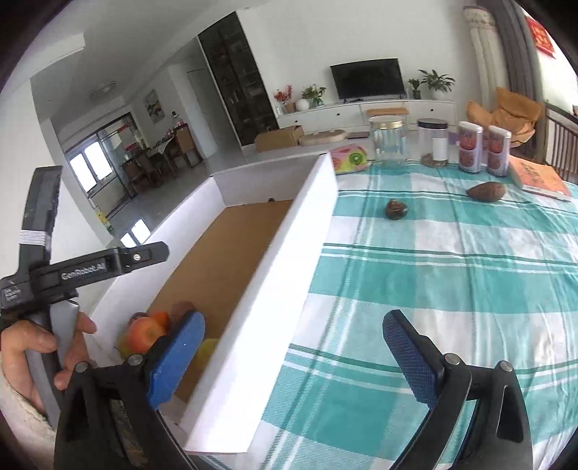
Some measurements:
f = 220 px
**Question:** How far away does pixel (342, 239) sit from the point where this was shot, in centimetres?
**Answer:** 34.4 centimetres

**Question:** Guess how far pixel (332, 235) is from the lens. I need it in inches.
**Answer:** 14.0 inches

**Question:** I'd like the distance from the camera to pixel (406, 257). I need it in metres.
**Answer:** 0.277 metres

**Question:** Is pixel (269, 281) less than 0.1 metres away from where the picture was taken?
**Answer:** No

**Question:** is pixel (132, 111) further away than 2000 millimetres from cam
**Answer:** Yes

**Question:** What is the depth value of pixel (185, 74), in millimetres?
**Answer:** 2954 millimetres

